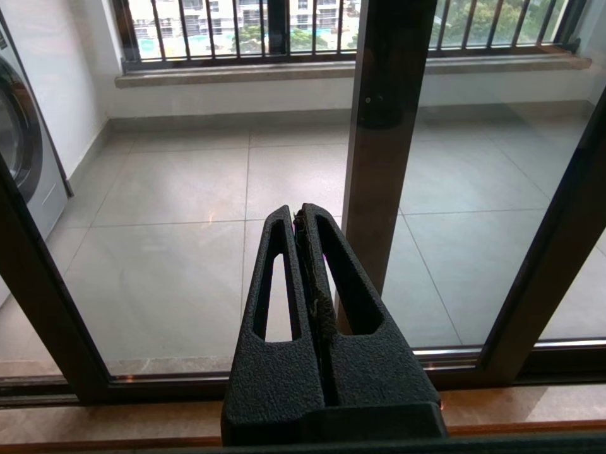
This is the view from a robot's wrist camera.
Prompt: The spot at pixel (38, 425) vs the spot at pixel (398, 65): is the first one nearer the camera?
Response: No

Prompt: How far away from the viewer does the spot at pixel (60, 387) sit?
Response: 36.6 in

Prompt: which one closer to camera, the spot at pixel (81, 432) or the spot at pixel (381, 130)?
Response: The spot at pixel (381, 130)

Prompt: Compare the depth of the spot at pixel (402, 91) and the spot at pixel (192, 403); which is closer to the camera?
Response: The spot at pixel (402, 91)

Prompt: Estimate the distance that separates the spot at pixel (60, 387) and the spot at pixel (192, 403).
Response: 12.6 in

